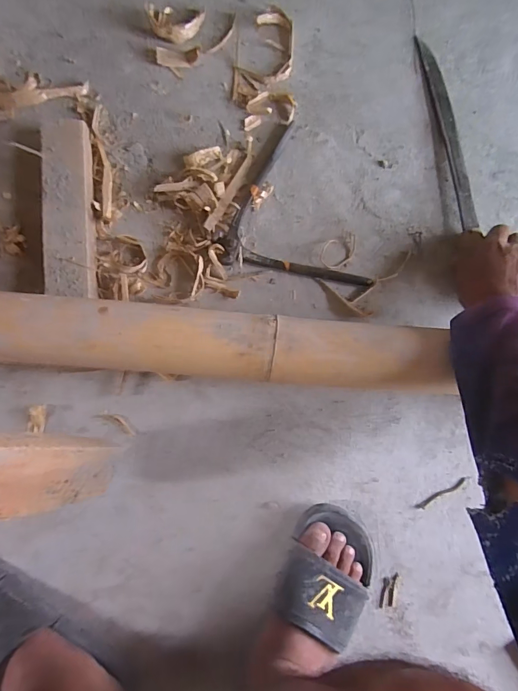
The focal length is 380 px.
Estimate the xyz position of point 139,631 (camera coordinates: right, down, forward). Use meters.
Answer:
(-0.154, 0.368, 0.496)

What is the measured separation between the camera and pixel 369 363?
420 mm

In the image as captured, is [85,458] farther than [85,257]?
No

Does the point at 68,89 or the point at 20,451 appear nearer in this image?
the point at 20,451

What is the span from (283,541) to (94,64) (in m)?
0.702

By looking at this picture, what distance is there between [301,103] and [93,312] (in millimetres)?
410

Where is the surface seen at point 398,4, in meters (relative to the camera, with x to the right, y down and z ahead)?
(0.197, -0.482, 0.544)

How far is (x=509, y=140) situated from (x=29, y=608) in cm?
87.7

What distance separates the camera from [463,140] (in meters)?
0.544

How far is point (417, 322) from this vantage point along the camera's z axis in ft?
1.749

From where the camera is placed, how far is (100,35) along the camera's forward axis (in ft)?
1.768

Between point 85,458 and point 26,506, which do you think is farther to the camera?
point 85,458

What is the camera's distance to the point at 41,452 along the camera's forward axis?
31.6cm

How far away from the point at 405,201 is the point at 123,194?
15.41 inches

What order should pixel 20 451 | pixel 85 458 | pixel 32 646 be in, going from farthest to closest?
pixel 32 646 > pixel 85 458 > pixel 20 451

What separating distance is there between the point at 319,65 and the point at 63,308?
0.485m

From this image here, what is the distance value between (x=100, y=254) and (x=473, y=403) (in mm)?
489

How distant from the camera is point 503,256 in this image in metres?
0.437

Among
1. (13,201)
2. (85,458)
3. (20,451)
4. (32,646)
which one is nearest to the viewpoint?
(20,451)

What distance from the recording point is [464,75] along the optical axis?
1.793 feet

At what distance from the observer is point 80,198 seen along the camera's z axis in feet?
1.638

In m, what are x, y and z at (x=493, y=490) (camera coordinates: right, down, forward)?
(0.205, 0.126, 0.335)

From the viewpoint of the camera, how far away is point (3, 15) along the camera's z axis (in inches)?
20.89
